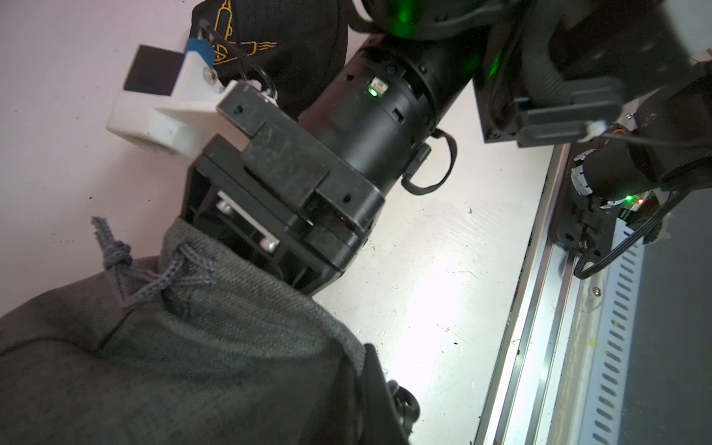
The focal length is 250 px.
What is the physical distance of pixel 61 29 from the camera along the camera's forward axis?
288 mm

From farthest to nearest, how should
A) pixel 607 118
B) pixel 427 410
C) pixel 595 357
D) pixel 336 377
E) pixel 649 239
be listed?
pixel 649 239 → pixel 595 357 → pixel 427 410 → pixel 607 118 → pixel 336 377

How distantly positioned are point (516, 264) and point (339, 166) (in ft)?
0.928

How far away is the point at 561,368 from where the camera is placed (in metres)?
0.259

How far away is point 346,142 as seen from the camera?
4.11 inches

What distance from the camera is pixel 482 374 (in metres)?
0.249

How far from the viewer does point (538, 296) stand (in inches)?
10.93

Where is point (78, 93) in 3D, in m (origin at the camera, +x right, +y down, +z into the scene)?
(-0.303, -0.127, 0.271)

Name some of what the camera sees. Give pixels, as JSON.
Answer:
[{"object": "grey knotted drawstring", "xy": [115, 259]}, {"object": "grey cloth drawstring pouch", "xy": [192, 347]}]

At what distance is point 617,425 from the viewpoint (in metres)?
0.249

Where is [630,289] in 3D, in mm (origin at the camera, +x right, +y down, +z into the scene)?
(318, 77, 290)

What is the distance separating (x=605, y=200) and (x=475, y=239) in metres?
0.167

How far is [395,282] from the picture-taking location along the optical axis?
261 mm

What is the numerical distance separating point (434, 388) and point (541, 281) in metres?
0.166

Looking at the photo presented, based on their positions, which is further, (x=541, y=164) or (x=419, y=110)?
(x=541, y=164)

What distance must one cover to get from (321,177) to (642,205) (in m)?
0.451

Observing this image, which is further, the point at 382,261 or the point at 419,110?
the point at 382,261

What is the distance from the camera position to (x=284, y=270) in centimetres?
9.1
